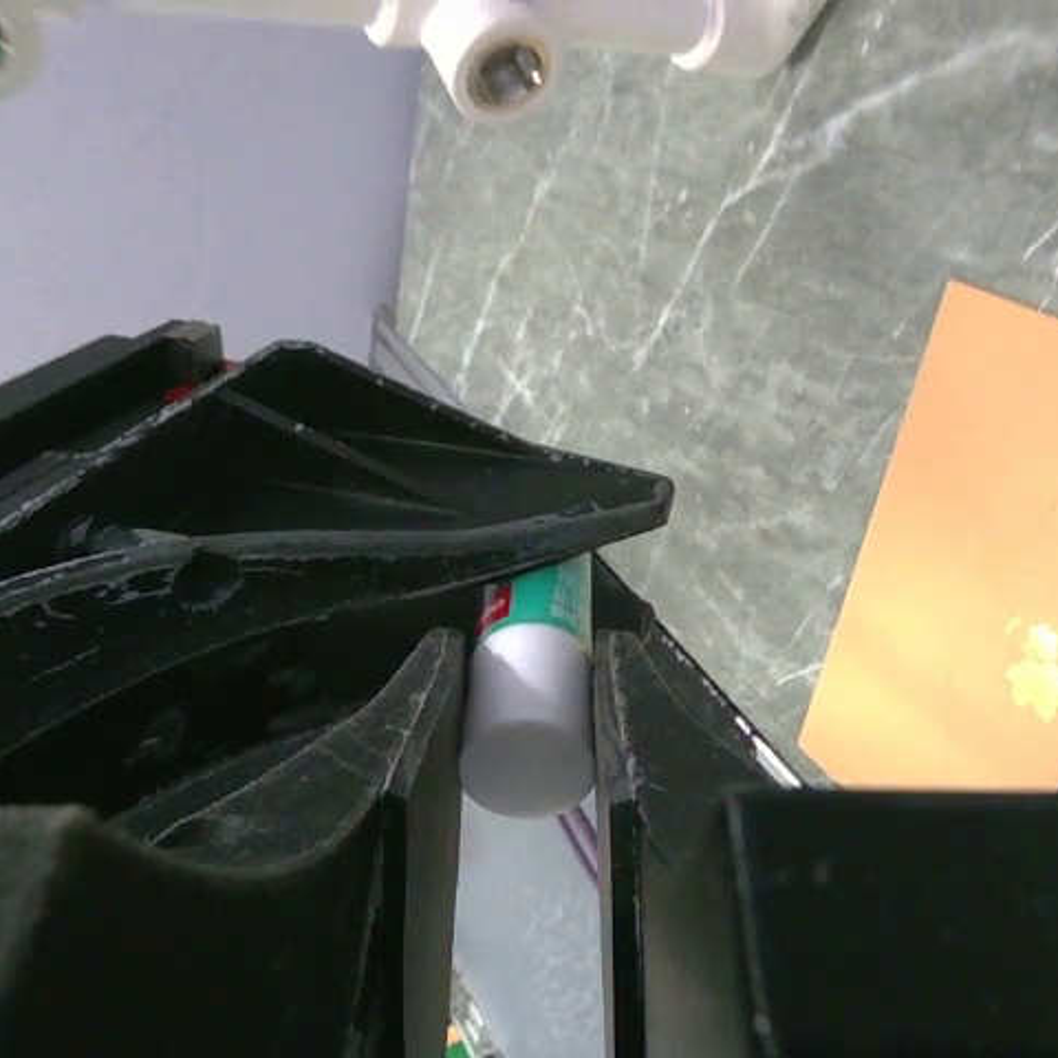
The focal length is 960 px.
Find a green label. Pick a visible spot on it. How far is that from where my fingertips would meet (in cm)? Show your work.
Where the fingertips would meet: at (542, 645), depth: about 14.9 cm
Green label: at (545, 596), depth: about 15.2 cm
Forward = object depth - fingertip depth = 15.2 - 14.9 = 0.3 cm
Right of the fingertips: about 0.0 cm
Down from the fingertips: about -0.7 cm
Straight-line distance = sqrt(forward^2 + right^2 + down^2) = sqrt(0.3^2 + 0.0^2 + (-0.7)^2) = 0.8 cm
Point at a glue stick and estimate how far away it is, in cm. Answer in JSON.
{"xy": [525, 761], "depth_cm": 13.1}
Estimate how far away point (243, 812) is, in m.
0.08
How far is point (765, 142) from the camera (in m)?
0.41
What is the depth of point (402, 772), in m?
0.09
